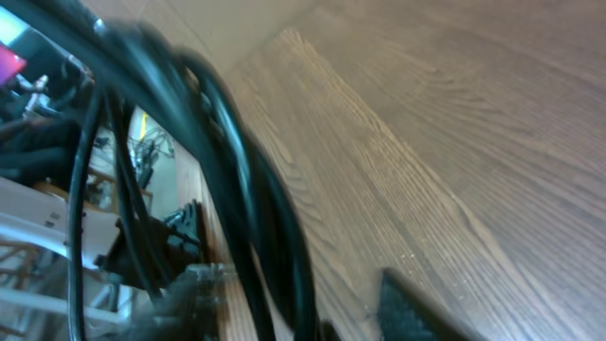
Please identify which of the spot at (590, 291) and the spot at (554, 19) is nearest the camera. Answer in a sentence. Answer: Comparing the spot at (590, 291) and the spot at (554, 19), the smaller distance from the camera belongs to the spot at (590, 291).
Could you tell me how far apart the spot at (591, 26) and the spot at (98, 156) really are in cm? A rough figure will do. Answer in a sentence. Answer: The actual distance between the spot at (591, 26) and the spot at (98, 156) is close to 309 centimetres.
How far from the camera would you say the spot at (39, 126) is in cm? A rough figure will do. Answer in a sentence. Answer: The estimated depth of the spot at (39, 126) from the camera is 168 centimetres.
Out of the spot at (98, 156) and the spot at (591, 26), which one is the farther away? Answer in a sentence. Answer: Of the spot at (98, 156) and the spot at (591, 26), the one with the larger depth is the spot at (98, 156).
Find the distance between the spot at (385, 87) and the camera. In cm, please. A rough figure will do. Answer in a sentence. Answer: The spot at (385, 87) lies at roughly 53 centimetres from the camera.
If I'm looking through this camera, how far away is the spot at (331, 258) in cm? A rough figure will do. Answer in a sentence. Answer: The camera sees the spot at (331, 258) at a depth of 41 centimetres.
